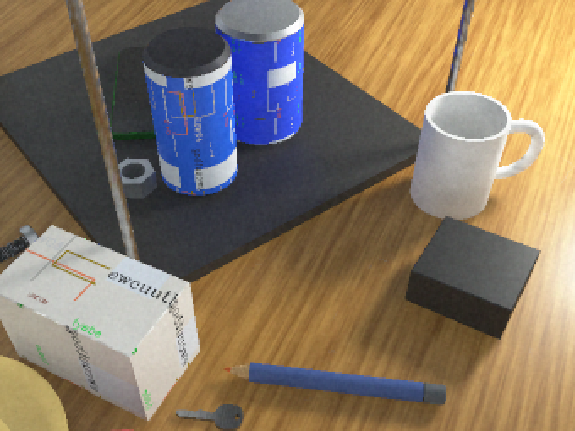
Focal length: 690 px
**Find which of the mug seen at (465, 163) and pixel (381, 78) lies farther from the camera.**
Pixel (381, 78).

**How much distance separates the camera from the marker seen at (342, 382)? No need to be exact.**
45 centimeters.

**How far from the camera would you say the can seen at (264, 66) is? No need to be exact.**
58 centimeters.

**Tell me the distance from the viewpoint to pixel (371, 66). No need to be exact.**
75 centimeters.

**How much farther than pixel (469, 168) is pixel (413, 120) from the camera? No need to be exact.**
14 centimeters.

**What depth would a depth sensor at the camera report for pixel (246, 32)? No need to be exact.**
56 centimeters.

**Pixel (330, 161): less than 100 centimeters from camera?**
Yes.

